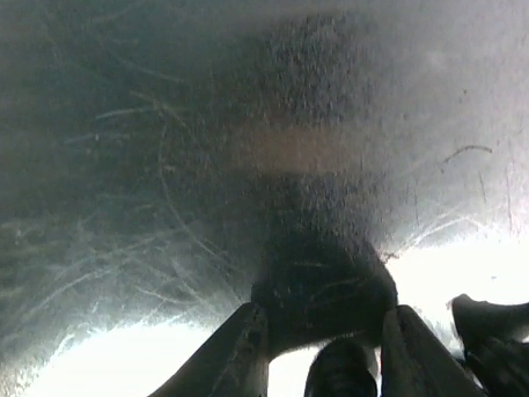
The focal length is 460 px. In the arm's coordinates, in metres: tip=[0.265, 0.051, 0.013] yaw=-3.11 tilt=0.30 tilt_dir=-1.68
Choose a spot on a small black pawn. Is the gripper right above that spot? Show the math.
Small black pawn: pixel (339, 386)
Going straight down, the gripper lands at: (331, 318)
Gap right in the image ≈ 0.001 m
Gap up in the image ≈ -0.011 m
Image right, in the arm's axes = (cos(yaw), sin(yaw)) = (cos(-3.11), sin(-3.11)) = (-1.000, -0.032)
Image up, in the arm's axes = (-sin(yaw), cos(yaw)) = (0.032, -1.000)
Move = gap right × image right + gap up × image up = 0.001 × (-1.000, -0.032) + (-0.011) × (0.032, -1.000) = (-0.001, 0.011) m
Goal = tip + move = (0.265, 0.051) + (-0.001, 0.011) = (0.264, 0.062) m
Length of the move = √((-0.001)² + 0.011²) = 0.011 m
Lined up (within 0.02 m)? 0.011 < 0.02, so yes
